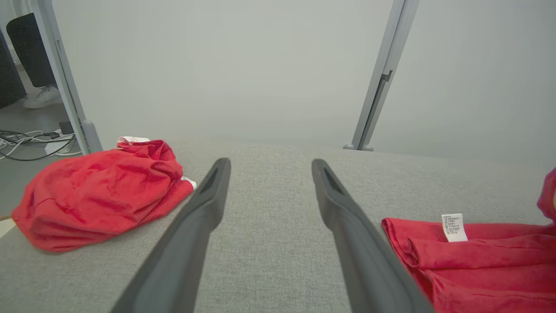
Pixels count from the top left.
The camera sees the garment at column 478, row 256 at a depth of 22.1 centimeters.
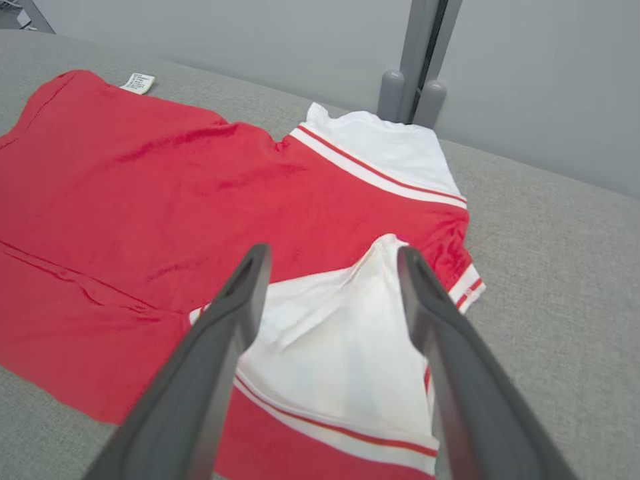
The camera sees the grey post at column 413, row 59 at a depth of 49.8 centimeters.
